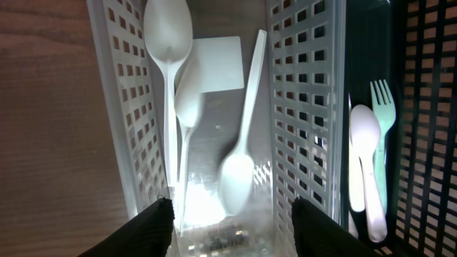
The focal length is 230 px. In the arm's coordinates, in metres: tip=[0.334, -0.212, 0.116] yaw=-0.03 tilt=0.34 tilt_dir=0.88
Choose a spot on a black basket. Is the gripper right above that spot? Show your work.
Black basket: at (402, 31)
Going straight down, the gripper lands at: (200, 140)
Gap right in the picture ~ 0.180 m
Gap up in the picture ~ 0.100 m
Picture right, in the arm's axes = (cos(yaw), sin(yaw)) = (cos(-0.03), sin(-0.03)) = (1.000, -0.030)
Picture up, in the arm's axes = (-sin(yaw), cos(yaw)) = (0.030, 1.000)
Move = gap right * picture right + gap up * picture up = 0.180 * (1.000, -0.030) + 0.100 * (0.030, 1.000) = (0.183, 0.095) m
Target = tip + move = (0.334, -0.212) + (0.183, 0.095) = (0.517, -0.117) m
Length of the move = sqrt(0.183**2 + 0.095**2) = 0.206 m
Lined up (within 0.02 m)? 0.206 >= 0.02, so no
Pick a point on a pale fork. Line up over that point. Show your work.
Pale fork: at (383, 103)
Going straight down, the gripper lands at: (200, 140)
Gap right in the picture ~ 0.176 m
Gap up in the picture ~ 0.035 m
Picture right, in the arm's axes = (cos(yaw), sin(yaw)) = (cos(-0.03), sin(-0.03)) = (1.000, -0.030)
Picture up, in the arm's axes = (-sin(yaw), cos(yaw)) = (0.030, 1.000)
Move = gap right * picture right + gap up * picture up = 0.176 * (1.000, -0.030) + 0.035 * (0.030, 1.000) = (0.177, 0.030) m
Target = tip + move = (0.334, -0.212) + (0.177, 0.030) = (0.511, -0.182) m
Length of the move = sqrt(0.177**2 + 0.030**2) = 0.180 m
Lined up before moving (within 0.02 m)? 0.180 >= 0.02, so no
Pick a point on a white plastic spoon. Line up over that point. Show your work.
White plastic spoon: at (167, 14)
Going straight down, the gripper lands at: (200, 140)
Gap right in the picture ~ -0.026 m
Gap up in the picture ~ 0.104 m
Picture right, in the arm's axes = (cos(yaw), sin(yaw)) = (cos(-0.03), sin(-0.03)) = (1.000, -0.030)
Picture up, in the arm's axes = (-sin(yaw), cos(yaw)) = (0.030, 1.000)
Move = gap right * picture right + gap up * picture up = -0.026 * (1.000, -0.030) + 0.104 * (0.030, 1.000) = (-0.023, 0.105) m
Target = tip + move = (0.334, -0.212) + (-0.023, 0.105) = (0.311, -0.107) m
Length of the move = sqrt((-0.023)**2 + 0.105**2) = 0.107 m
Lined up before moving (within 0.02 m)? 0.107 >= 0.02, so no
